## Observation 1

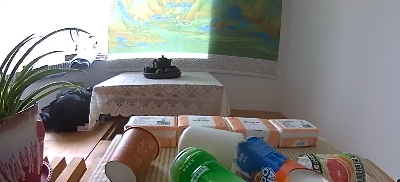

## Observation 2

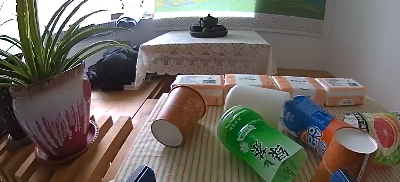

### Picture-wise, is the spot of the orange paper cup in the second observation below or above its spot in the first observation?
Above.

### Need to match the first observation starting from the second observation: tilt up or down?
Up.

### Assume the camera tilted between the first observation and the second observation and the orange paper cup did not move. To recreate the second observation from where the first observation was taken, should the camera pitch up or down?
Down.

